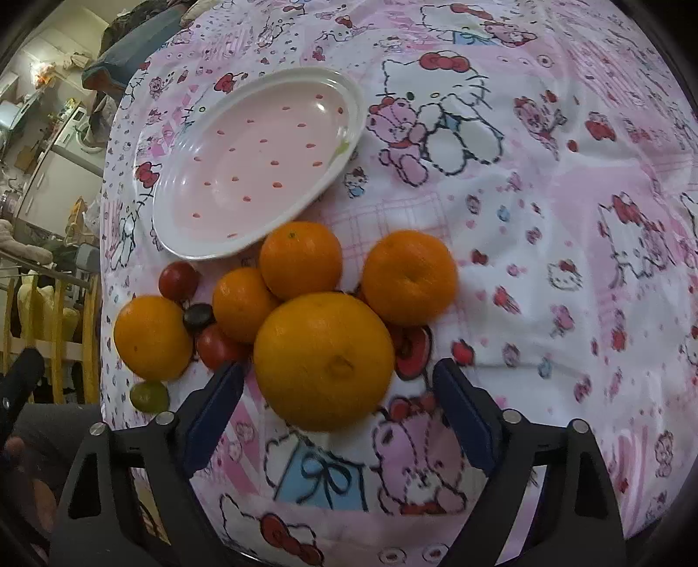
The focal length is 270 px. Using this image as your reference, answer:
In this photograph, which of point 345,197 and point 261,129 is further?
point 261,129

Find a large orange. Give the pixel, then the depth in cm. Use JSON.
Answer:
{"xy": [323, 358], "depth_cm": 9.8}

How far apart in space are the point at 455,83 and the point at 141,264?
31.0 centimetres

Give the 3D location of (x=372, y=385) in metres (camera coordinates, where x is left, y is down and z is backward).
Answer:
(-0.013, 0.037, -0.100)

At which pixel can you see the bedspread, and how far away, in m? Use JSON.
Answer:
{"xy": [546, 218], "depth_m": 0.109}

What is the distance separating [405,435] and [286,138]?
225mm

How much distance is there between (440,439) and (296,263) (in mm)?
105

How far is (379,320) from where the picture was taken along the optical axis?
113mm

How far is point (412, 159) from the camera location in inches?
5.78

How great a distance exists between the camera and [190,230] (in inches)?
7.36

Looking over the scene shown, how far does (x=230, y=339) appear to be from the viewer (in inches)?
5.65

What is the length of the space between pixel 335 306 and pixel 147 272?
20.0 centimetres

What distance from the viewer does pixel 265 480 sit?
0.395 ft

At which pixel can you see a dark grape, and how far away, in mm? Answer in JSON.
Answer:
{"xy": [198, 315], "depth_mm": 166}

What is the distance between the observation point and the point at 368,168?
0.159 m

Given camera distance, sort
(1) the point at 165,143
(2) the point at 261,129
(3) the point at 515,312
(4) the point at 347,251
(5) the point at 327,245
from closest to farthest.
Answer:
(3) the point at 515,312, (5) the point at 327,245, (4) the point at 347,251, (2) the point at 261,129, (1) the point at 165,143

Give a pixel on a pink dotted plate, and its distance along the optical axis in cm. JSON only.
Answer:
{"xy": [257, 161], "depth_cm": 20.1}

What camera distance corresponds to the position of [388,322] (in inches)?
4.99

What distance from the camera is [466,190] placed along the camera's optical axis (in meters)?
0.128

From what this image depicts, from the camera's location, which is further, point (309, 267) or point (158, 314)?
point (158, 314)

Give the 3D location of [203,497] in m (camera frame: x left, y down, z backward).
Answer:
(0.093, 0.143, -0.127)
